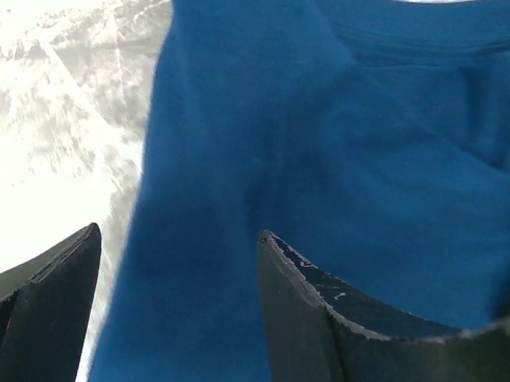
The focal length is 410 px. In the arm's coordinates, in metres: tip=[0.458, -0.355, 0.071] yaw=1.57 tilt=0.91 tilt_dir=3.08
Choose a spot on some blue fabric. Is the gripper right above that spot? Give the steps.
Blue fabric: at (354, 123)
Spot straight below the gripper: (174, 229)
Gap right in the picture ~ 0.087 m
Gap up in the picture ~ 0.052 m
Picture right, in the arm's axes = (cos(yaw), sin(yaw)) = (cos(1.57), sin(1.57)) = (0.001, 1.000)
Picture up, in the arm's axes = (-sin(yaw), cos(yaw)) = (-1.000, 0.001)
Move = gap right * picture right + gap up * picture up = 0.087 * (0.001, 1.000) + 0.052 * (-1.000, 0.001) = (-0.052, 0.087) m
Target = tip + move = (0.458, -0.355) + (-0.052, 0.087) = (0.406, -0.268) m
Length of the move = sqrt((-0.052)**2 + 0.087**2) = 0.101 m
Lined up (within 0.02 m)? 0.101 >= 0.02, so no
